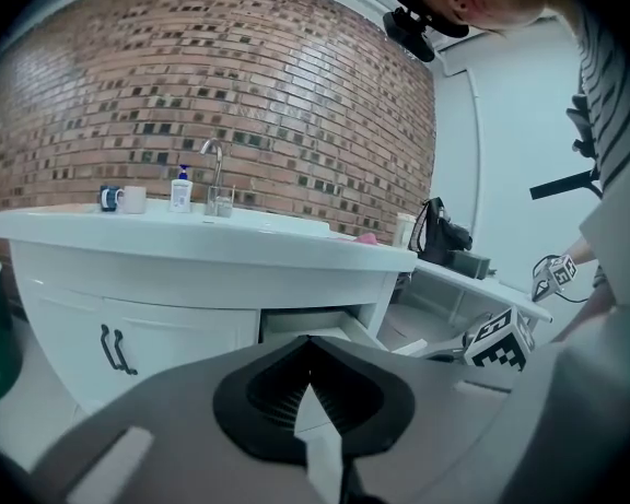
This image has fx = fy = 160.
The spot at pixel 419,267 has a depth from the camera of 0.58 m.
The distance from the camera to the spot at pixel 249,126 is 0.57 m.
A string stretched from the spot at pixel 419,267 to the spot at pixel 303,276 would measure 0.51 m.
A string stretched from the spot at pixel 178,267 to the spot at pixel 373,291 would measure 0.39 m.
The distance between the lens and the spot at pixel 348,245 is 0.27 m.
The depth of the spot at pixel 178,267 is 0.20 m.
